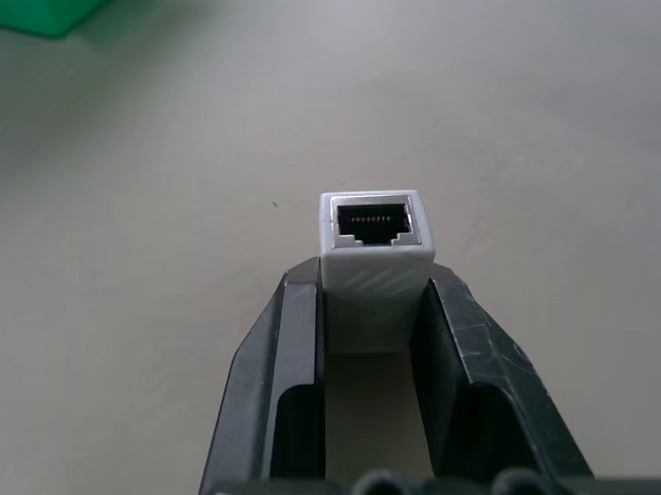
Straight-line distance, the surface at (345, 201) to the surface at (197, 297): 50 mm.
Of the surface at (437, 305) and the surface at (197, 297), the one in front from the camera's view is the surface at (437, 305).
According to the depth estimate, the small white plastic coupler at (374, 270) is 76 mm from the camera.
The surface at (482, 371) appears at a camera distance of 60 mm.
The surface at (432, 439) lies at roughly 72 mm from the camera.
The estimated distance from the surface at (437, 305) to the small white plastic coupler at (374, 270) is 13 mm.
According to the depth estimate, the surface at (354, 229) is 82 mm from the camera.
